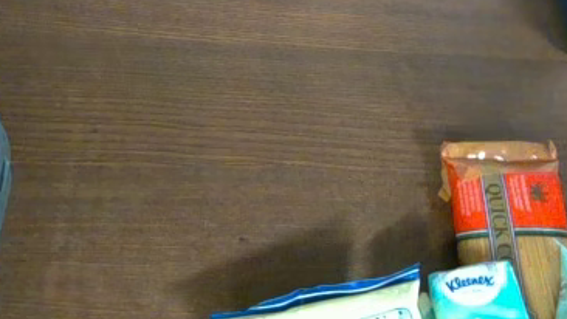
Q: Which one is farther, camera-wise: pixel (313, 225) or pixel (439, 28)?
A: pixel (439, 28)
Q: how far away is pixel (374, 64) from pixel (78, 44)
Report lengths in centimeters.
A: 24.0 centimeters
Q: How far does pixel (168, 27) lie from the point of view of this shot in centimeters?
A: 41.0 centimeters
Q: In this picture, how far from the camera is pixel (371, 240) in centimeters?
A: 38.0 centimeters
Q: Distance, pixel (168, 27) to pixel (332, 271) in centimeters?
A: 23.3 centimeters
